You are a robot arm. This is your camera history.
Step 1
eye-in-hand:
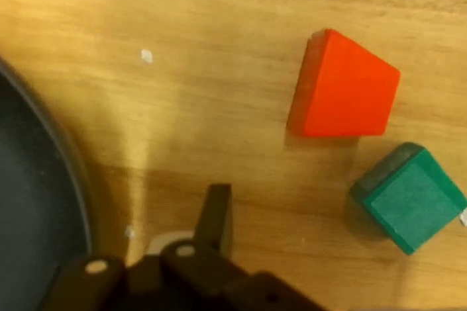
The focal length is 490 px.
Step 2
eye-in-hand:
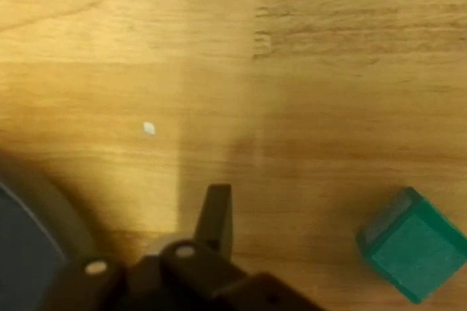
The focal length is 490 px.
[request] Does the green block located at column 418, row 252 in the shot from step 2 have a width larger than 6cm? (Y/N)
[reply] N
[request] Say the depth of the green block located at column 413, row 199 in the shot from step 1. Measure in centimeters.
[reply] The green block located at column 413, row 199 in the shot from step 1 sits about 19.8cm away.
